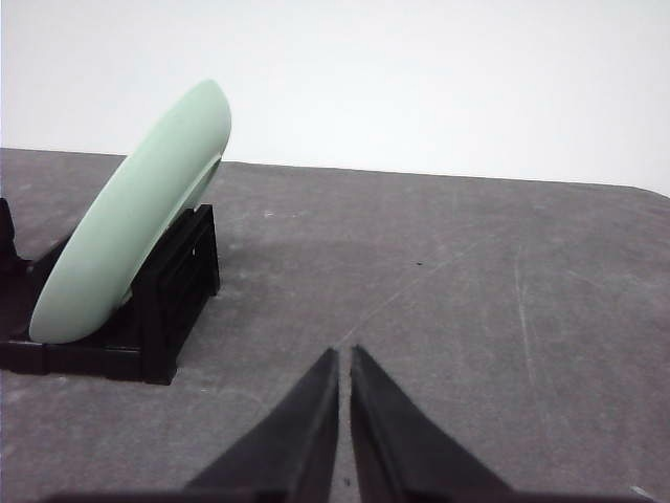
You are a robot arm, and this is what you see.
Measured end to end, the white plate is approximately 17.4 centimetres.
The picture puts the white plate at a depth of 24.0 centimetres.
